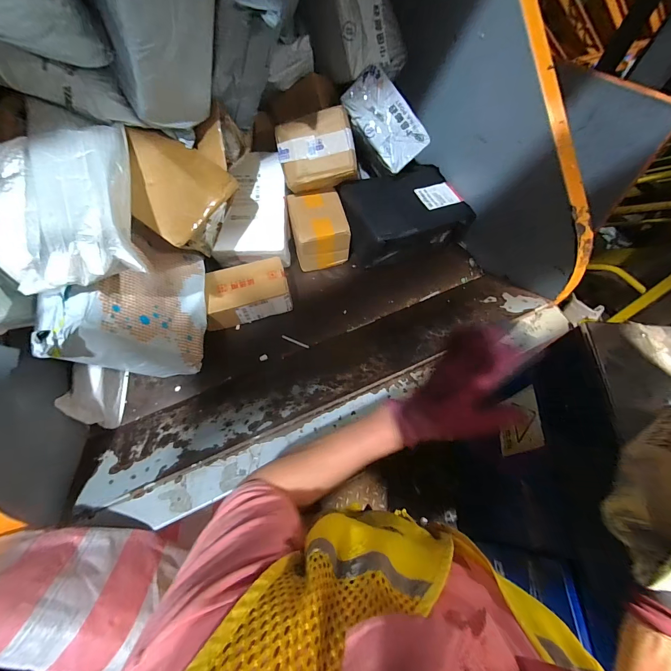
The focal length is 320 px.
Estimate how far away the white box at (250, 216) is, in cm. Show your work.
Endpoints: (249, 152), (249, 262)
Actual size ≈ 27.4 cm
Size in pixels = 262 - 152 = 110 px
Distance = focal length * actual size / size in pixels = 320 * 27.4 / 110 = 79.7 cm
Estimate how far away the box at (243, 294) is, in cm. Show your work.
Endpoints: (206, 303), (288, 284)
Actual size ≈ 19.8 cm
Size in pixels = sqrt((288 - 206)^2 + (303 - 284)^2) = 84 px
Distance = focal length * actual size / size in pixels = 320 * 19.8 / 84 = 75.4 cm
